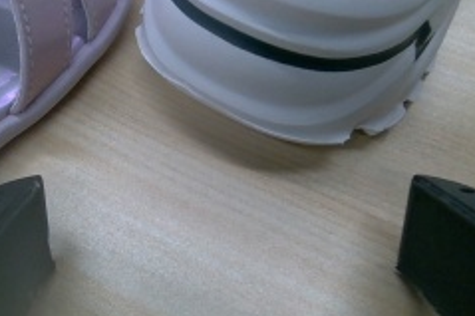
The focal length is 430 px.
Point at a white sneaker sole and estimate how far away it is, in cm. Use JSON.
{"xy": [322, 44], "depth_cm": 8.8}
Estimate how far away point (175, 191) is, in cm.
10.9
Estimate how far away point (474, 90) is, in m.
0.12
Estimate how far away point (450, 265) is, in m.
0.07
